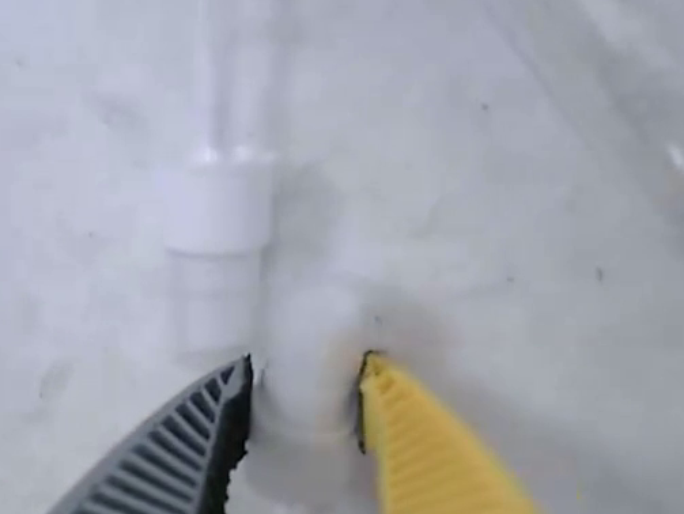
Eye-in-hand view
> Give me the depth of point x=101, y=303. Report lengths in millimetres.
149 mm
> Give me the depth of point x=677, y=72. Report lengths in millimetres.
113 mm
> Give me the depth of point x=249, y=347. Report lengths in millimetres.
142 mm
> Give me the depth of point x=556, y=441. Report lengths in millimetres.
128 mm
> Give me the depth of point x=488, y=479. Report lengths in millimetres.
93 mm
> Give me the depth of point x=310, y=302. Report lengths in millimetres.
130 mm
